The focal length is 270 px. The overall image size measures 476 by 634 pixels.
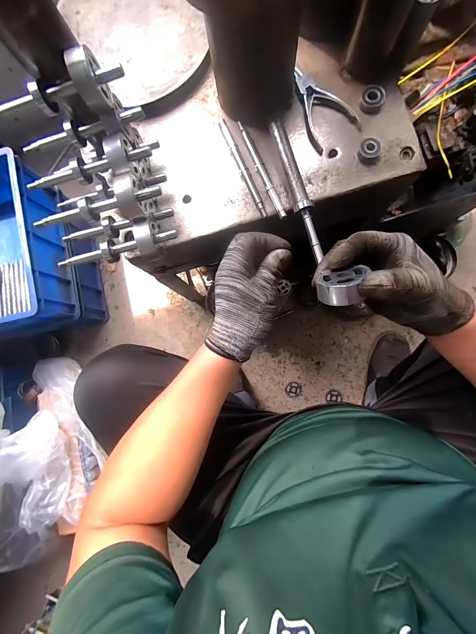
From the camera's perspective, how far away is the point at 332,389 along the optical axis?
79.4 centimetres

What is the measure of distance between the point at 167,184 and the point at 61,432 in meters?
0.68

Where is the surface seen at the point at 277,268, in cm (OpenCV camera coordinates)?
(4.4, -5.4, 30.6)

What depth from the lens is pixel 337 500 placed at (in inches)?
10.70

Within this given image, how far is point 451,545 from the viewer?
0.690ft

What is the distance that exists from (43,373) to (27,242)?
35.4 cm

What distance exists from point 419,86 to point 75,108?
0.57 meters

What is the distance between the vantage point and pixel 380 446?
32.0 centimetres

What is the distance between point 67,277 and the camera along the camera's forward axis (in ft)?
2.40

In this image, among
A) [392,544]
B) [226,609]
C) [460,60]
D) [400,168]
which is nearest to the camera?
[226,609]

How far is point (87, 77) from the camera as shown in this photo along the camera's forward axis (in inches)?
10.83

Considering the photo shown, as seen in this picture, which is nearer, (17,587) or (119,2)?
(119,2)

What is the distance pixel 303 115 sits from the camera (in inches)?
16.23

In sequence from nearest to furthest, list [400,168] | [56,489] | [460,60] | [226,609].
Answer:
[226,609] < [400,168] < [460,60] < [56,489]

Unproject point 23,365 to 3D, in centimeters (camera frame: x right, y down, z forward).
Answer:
(-63.1, 14.2, 80.8)

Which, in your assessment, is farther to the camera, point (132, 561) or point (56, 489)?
point (56, 489)

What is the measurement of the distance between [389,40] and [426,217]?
463 mm

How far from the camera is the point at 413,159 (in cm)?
39.2

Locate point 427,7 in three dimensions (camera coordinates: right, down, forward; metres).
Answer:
(0.237, -0.387, 0.342)

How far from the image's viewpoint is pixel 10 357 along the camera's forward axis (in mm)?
769

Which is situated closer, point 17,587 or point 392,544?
point 392,544

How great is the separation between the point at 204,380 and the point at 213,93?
0.43m

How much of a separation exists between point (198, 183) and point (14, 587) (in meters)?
1.32
